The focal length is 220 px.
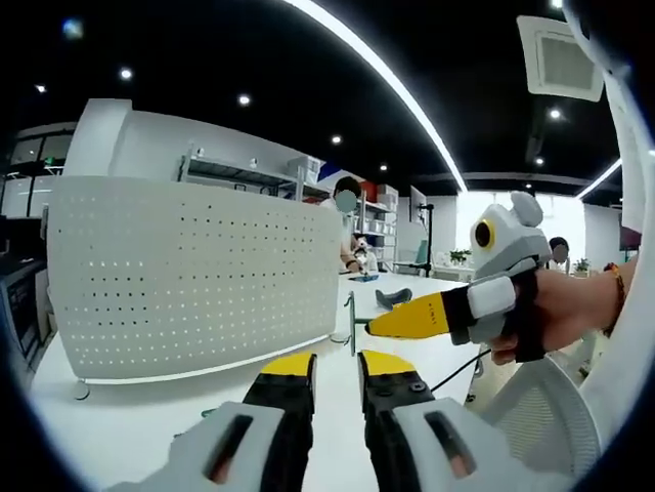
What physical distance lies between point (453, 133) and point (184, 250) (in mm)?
3947

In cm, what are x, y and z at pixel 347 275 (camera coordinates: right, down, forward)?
(11.7, 19.7, 177.1)

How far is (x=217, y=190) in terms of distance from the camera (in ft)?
1.15

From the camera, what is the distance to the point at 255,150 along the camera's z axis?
280.6cm

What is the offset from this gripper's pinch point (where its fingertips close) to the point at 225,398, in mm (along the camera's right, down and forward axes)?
(-188, 209, 159)

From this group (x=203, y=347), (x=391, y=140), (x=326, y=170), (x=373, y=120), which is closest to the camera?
(x=203, y=347)

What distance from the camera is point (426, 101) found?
222.8cm

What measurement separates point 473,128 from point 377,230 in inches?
108.66

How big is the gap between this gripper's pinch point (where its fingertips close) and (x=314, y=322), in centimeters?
47.1

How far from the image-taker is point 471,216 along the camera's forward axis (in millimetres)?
4579

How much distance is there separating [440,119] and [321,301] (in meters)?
3.35

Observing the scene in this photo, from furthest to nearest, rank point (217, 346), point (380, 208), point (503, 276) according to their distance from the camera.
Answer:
point (380, 208)
point (217, 346)
point (503, 276)

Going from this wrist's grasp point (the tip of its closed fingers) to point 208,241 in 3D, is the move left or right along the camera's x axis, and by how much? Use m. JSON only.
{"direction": "left", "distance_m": 0.225}

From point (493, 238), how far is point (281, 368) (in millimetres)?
184

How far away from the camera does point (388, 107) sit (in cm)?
255.7

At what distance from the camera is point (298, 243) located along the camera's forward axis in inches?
19.95

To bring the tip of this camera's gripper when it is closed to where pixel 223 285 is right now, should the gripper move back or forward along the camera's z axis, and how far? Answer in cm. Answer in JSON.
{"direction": "forward", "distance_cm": 25.3}

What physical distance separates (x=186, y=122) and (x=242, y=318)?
294.2 centimetres

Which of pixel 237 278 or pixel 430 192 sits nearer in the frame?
pixel 237 278

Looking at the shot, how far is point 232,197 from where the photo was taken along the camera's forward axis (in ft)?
1.23

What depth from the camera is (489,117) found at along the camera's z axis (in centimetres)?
211.9

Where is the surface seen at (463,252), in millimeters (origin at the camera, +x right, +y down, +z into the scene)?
(2391, 27, 3479)

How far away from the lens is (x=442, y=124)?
2675 millimetres

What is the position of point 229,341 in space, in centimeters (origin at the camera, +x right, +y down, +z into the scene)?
(-21.6, 18.9, 38.8)

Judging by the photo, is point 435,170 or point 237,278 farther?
point 435,170

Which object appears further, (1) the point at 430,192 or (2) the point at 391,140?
(1) the point at 430,192

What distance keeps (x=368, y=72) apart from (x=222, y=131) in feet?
6.75
